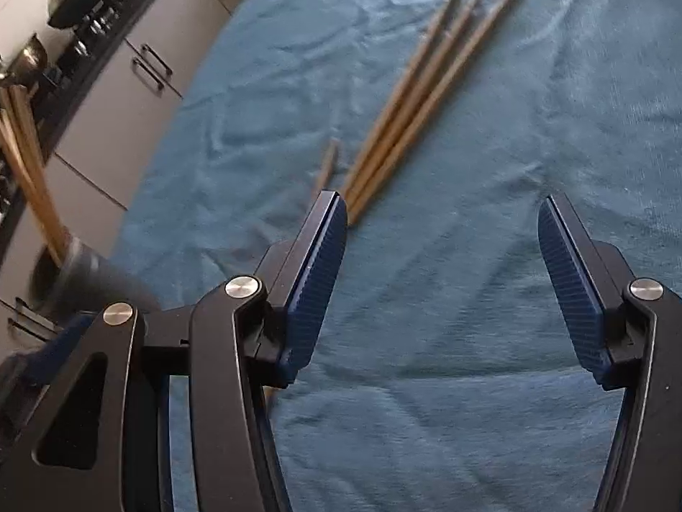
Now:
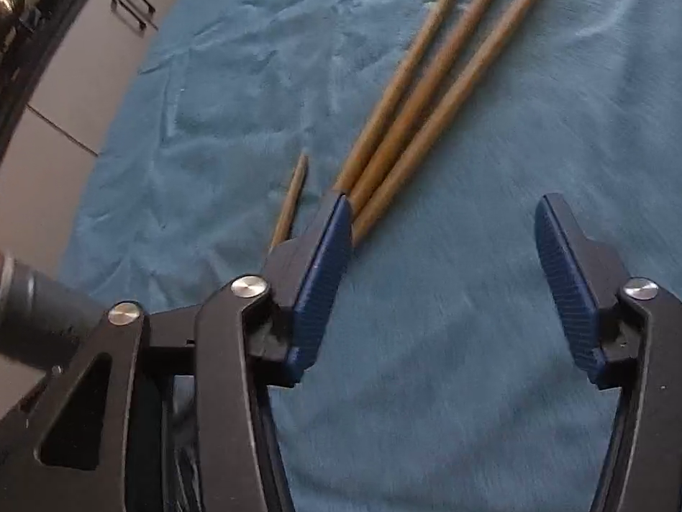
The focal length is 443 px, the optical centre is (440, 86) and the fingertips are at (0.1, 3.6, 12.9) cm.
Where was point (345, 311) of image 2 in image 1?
[358, 251]
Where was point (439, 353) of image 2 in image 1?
[438, 252]
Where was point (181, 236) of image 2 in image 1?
[230, 218]
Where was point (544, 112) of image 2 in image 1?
[501, 92]
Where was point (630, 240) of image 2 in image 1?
[561, 157]
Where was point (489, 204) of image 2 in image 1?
[467, 152]
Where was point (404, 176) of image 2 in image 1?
[407, 144]
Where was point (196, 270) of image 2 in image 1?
[246, 238]
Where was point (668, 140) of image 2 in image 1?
[586, 97]
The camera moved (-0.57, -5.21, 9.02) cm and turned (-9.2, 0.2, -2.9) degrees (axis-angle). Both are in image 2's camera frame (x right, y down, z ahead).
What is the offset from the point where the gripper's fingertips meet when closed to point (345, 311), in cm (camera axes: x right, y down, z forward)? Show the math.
Same point in image 1: (358, 251)
Lens distortion: too large to triangulate
Depth by eye ~ 17.6 cm
Right of the camera ~ -4.2 cm
Down from the camera ~ 10.0 cm
Offset = (right, down, depth) - fingertips = (-4.2, 10.0, 17.6) - (0.1, 3.6, 12.9) = (-4.3, 6.4, 4.7) cm
Is that point where the fingertips would close? no
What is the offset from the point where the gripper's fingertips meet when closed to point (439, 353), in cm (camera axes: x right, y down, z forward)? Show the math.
Same point in image 1: (438, 252)
Lens distortion: too large to triangulate
Depth by eye ~ 15.0 cm
Right of the camera ~ 0.0 cm
Down from the camera ~ 10.4 cm
Offset = (right, down, depth) - fingertips = (0.0, 10.4, 15.0) - (0.1, 3.6, 12.9) = (-0.1, 6.8, 2.1) cm
Is that point where the fingertips would close? no
